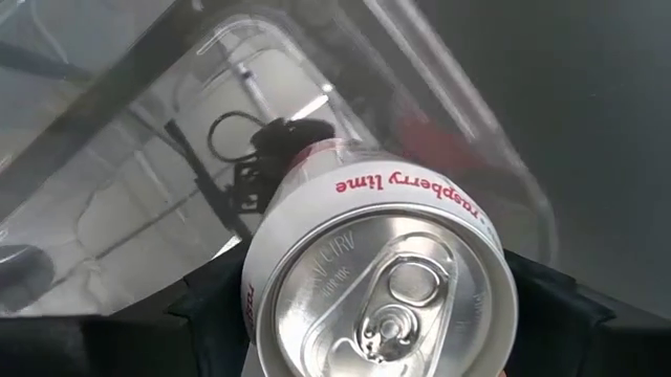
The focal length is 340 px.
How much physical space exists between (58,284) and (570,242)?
0.308 metres

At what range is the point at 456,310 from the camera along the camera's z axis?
0.253ft

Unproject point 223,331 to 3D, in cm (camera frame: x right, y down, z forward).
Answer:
(-2.5, 3.0, 7.3)

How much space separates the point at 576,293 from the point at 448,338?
0.028 m

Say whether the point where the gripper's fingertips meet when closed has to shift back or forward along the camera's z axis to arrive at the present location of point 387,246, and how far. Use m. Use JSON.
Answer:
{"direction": "back", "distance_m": 0.038}

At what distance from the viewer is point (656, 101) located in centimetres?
20.6

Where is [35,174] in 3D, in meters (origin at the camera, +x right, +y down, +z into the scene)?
(-0.162, -0.009, 0.180)

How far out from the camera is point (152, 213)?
0.621ft

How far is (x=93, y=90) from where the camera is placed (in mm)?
176

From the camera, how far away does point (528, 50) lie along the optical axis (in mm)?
194

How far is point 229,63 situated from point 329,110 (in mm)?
59

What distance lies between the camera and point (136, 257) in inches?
7.57

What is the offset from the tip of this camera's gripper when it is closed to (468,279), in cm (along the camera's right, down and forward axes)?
(1.8, 0.1, -3.4)

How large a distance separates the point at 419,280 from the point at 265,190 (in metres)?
0.134

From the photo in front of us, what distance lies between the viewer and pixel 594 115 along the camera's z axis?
20.4 centimetres

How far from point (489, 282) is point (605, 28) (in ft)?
0.676

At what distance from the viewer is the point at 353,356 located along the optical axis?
0.078 metres

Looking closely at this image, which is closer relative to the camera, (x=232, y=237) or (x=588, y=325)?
(x=588, y=325)

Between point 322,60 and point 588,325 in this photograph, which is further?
point 322,60

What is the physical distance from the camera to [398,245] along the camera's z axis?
0.071 metres

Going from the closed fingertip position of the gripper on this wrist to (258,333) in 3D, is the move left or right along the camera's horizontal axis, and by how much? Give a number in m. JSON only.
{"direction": "left", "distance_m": 0.028}

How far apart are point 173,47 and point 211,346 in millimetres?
163

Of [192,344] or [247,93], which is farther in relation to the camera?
[247,93]

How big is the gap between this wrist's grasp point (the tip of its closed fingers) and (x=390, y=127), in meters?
0.103

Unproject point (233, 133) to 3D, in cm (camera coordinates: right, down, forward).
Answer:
(-5.7, -3.1, 18.6)
